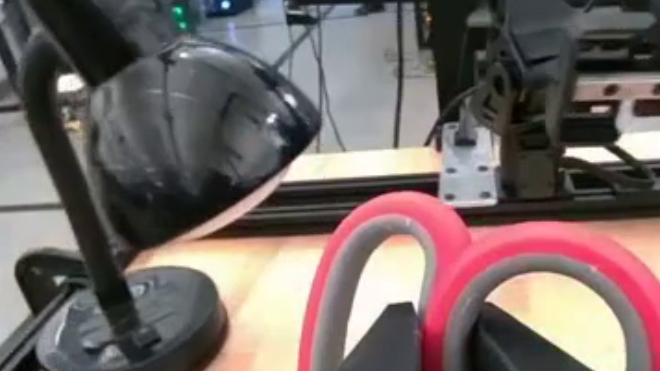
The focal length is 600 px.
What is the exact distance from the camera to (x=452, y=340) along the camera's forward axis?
9.0cm

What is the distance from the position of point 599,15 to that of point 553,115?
4.5 centimetres

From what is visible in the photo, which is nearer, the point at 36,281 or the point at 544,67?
the point at 544,67

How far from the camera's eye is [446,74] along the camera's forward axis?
0.961 metres

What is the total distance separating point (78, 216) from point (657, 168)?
0.467 m

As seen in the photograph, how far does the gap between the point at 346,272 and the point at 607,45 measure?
0.556 feet

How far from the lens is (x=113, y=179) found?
0.298 m

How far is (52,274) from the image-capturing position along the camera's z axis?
1.687 feet

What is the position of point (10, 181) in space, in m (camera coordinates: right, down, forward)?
(-1.628, -0.014, 3.227)

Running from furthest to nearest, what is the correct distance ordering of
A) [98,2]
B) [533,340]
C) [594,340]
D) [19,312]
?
[19,312] > [594,340] > [98,2] > [533,340]

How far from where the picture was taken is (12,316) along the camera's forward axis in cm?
206.9

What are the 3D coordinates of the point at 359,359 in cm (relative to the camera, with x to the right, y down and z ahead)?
(0.4, 2.4, 8.1)

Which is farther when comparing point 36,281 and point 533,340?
point 36,281

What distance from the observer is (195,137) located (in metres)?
0.297

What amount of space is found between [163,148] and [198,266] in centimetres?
25.3

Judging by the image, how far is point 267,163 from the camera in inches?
11.77

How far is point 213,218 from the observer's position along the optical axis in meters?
0.291

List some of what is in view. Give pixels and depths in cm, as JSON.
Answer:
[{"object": "red-handled scissors", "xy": [653, 323], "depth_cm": 8.4}]
